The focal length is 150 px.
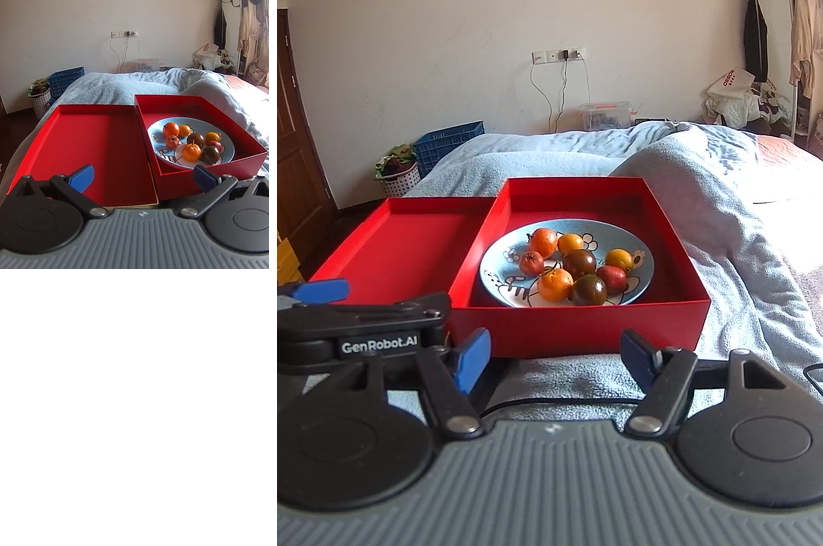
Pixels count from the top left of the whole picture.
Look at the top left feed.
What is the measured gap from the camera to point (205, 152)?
281 millimetres

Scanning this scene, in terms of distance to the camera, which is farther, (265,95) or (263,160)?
(265,95)

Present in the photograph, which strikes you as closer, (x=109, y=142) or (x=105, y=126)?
(x=109, y=142)

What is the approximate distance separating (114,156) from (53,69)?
6.728 feet

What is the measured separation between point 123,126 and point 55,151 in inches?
7.47

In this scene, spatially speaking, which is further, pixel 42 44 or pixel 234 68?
pixel 234 68

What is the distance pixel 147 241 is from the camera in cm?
4.4

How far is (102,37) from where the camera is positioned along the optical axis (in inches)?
67.15

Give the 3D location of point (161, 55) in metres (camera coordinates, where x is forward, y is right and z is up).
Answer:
(1.975, 0.372, 1.122)

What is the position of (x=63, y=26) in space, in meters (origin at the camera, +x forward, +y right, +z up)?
(1.501, -0.959, 1.395)

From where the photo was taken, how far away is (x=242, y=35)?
1341mm

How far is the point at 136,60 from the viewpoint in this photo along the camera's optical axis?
1.82 meters

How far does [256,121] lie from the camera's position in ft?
2.06

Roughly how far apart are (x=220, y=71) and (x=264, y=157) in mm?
2218

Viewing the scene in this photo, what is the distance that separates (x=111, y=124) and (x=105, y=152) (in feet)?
0.39

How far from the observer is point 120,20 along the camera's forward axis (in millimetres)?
1617

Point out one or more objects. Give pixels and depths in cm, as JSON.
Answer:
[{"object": "laundry basket", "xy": [40, 99], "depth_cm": 159.4}, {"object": "blue crate", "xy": [65, 81], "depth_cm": 168.2}, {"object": "stem", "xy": [193, 143], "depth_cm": 29.3}, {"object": "shallow red tray", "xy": [78, 143], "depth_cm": 34.8}, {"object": "deep red box", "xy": [254, 145], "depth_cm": 26.0}, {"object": "grey-blue blanket", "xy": [123, 87], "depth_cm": 53.0}]

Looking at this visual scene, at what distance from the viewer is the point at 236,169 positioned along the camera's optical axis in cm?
22.1
